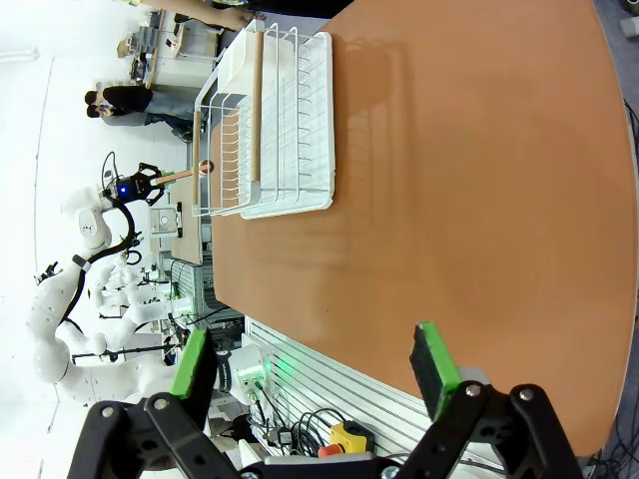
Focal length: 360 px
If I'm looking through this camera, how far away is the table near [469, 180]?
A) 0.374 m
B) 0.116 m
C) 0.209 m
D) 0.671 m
A) 0.374 m

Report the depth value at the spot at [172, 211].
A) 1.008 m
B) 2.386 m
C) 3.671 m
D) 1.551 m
B) 2.386 m

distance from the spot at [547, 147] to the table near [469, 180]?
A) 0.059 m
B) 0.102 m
B) 0.102 m

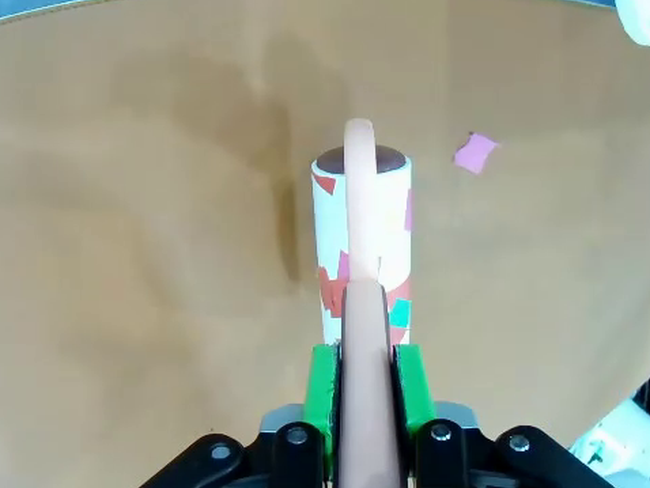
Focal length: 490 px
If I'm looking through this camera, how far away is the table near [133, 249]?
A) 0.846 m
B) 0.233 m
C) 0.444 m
B) 0.233 m

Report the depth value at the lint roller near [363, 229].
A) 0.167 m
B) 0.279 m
A) 0.167 m

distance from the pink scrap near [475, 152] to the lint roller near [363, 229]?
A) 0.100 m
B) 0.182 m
B) 0.182 m

